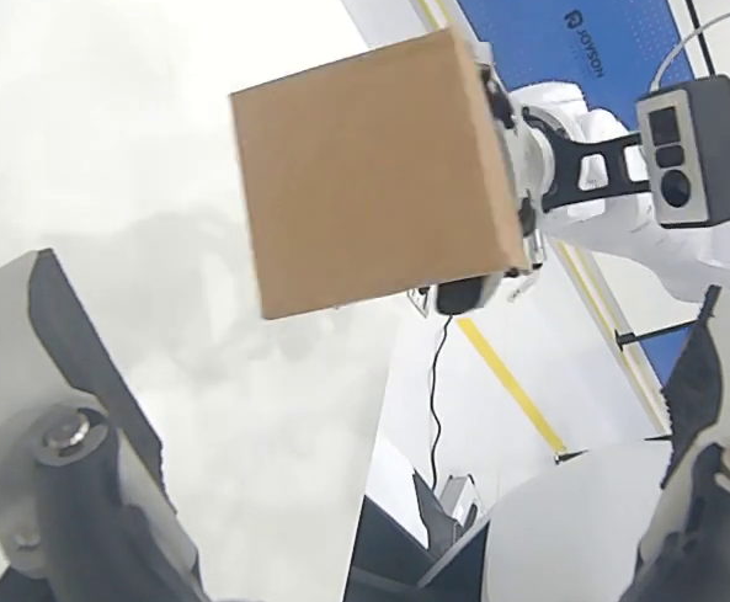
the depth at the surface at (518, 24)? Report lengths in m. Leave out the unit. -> 2.853
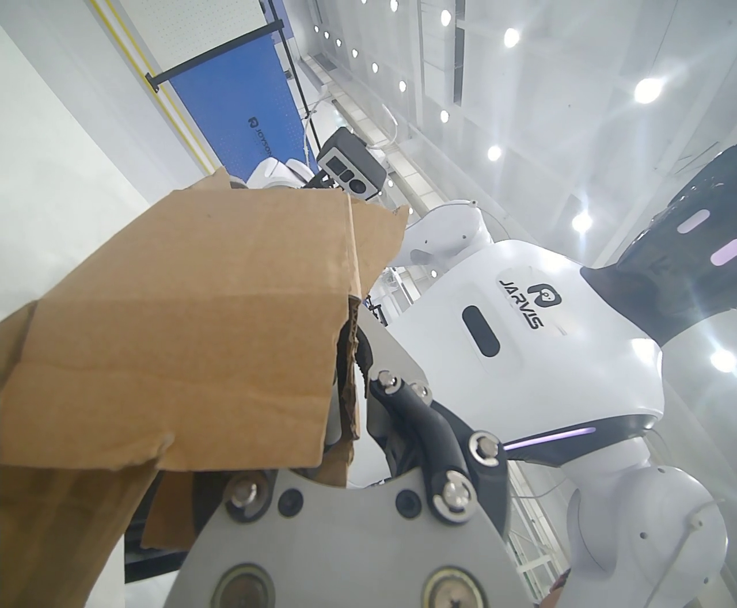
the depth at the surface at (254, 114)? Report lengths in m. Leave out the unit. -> 2.418
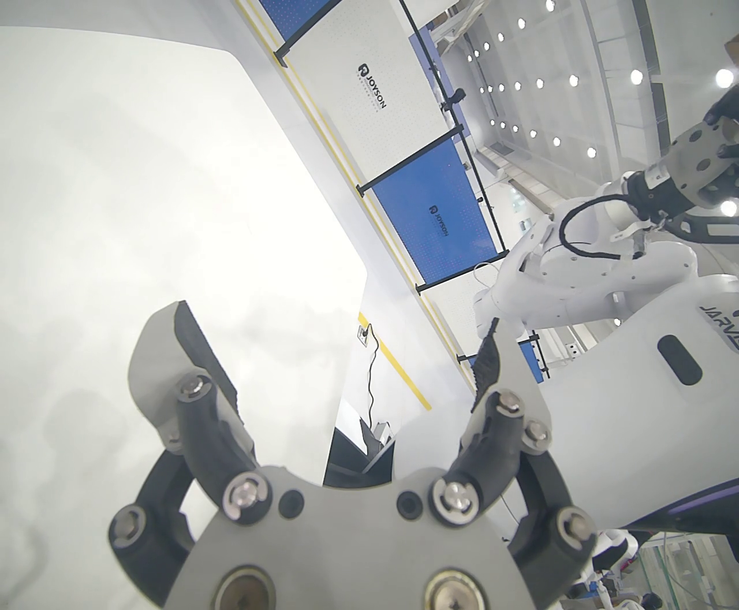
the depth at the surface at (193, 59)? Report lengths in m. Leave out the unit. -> 0.428
